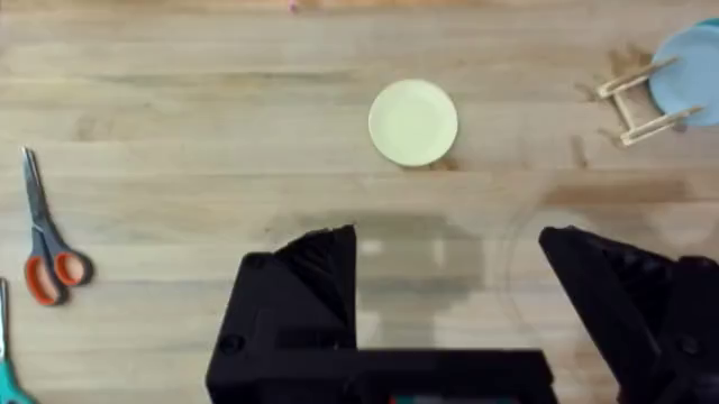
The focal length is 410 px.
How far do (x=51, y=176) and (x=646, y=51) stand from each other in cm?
80.5

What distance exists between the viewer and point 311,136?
53.8 centimetres

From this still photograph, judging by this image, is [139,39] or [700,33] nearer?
[700,33]

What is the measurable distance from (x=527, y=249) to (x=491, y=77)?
22.9 centimetres

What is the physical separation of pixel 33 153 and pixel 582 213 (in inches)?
28.49

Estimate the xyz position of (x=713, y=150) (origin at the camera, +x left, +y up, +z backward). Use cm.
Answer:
(-46.1, 7.1, -52.7)

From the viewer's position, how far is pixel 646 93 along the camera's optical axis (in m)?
0.534

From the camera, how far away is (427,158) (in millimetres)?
528

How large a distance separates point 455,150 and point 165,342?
0.446 meters

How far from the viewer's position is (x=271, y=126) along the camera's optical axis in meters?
0.541

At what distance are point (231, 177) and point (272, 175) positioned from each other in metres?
0.053

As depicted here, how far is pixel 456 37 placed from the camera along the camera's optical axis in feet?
1.796

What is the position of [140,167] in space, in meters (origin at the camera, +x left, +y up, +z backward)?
(0.284, 0.051, -0.539)

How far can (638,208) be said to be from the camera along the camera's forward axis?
1.714 feet

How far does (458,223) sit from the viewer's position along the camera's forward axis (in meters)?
0.525

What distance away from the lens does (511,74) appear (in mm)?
541

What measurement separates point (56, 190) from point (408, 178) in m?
0.463

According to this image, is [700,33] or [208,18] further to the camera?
[208,18]

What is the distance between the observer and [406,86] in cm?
53.6

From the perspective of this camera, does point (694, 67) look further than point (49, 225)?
No

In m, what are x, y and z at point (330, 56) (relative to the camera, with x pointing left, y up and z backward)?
(0.034, 0.200, -0.548)
